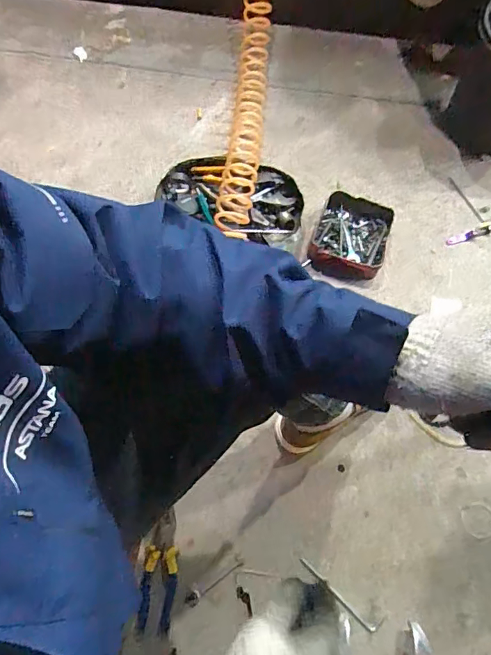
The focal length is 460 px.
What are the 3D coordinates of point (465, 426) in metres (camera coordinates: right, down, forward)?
(0.135, 0.061, 0.284)

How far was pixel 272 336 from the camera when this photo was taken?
32.1cm

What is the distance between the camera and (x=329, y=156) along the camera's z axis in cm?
107.6

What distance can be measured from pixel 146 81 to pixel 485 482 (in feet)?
3.90

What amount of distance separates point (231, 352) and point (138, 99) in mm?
1019

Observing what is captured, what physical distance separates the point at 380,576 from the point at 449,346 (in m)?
0.68

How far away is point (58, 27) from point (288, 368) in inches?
52.62

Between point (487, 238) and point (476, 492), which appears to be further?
point (487, 238)

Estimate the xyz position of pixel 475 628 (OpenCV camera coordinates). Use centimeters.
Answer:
(38.7, 50.6, 78.2)

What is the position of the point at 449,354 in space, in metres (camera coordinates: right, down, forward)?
(0.116, 0.016, 0.264)

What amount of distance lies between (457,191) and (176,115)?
69.0 cm

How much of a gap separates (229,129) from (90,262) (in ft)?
2.91

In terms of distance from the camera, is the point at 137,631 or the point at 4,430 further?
the point at 137,631

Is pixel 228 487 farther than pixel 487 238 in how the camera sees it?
No

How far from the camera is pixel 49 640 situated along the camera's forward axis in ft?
0.82

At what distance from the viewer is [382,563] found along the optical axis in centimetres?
79.7

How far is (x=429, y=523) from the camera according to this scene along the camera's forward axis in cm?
81.0

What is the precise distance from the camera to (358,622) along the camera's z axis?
77.3 cm

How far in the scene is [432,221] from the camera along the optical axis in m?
1.01

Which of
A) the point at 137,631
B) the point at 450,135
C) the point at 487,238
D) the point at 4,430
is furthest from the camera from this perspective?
the point at 450,135

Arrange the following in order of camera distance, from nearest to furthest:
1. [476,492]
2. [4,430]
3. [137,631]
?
1. [4,430]
2. [137,631]
3. [476,492]

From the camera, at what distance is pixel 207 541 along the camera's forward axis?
80.3 centimetres

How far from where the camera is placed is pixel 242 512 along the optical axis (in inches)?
32.60
